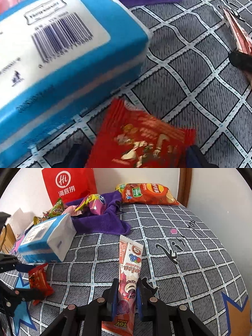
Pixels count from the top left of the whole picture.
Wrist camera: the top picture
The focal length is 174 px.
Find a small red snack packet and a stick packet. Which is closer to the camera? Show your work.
Small red snack packet: pixel (138, 149), depth ≈ 10.1 cm
Stick packet: pixel (240, 33), depth ≈ 15.1 cm
Compare the depths: 10.1 < 15.1
Closer to the camera: small red snack packet
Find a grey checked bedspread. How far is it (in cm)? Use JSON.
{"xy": [195, 81], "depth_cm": 14.8}
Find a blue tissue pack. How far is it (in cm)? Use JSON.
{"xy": [31, 64], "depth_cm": 7.5}
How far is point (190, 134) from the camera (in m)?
0.12
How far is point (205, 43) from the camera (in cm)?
16.7
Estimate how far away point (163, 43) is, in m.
0.16
